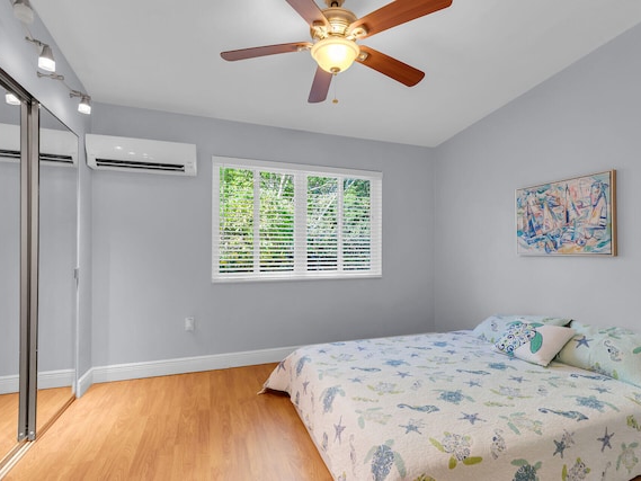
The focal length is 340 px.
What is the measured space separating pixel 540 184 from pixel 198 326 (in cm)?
347

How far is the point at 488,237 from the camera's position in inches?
139

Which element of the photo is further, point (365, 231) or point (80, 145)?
point (365, 231)

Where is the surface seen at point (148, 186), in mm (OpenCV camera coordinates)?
(-1626, -513, 3253)

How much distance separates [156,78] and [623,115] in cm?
354

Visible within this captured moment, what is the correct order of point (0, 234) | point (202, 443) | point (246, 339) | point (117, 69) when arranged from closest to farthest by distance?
point (0, 234), point (202, 443), point (117, 69), point (246, 339)

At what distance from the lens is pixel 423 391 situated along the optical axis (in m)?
1.95

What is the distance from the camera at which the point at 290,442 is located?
2.15 meters

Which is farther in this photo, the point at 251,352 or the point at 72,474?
the point at 251,352

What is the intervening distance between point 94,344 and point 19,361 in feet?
3.82

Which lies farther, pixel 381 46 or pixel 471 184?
pixel 471 184

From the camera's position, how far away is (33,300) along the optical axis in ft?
7.06

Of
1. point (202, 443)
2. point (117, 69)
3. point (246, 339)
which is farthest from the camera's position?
point (246, 339)

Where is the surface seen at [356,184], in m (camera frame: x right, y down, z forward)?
(0.44, -0.68, 4.06)

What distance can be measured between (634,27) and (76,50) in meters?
3.89

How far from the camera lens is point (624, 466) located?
172 centimetres

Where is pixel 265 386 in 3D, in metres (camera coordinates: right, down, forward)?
(-0.46, 1.23, 2.86)

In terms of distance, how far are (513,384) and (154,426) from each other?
7.75ft

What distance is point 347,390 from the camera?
6.50 feet

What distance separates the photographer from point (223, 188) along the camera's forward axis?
355cm

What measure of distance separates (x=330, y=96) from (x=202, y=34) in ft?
3.88

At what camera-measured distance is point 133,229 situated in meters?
3.21

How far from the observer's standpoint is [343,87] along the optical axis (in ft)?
9.56
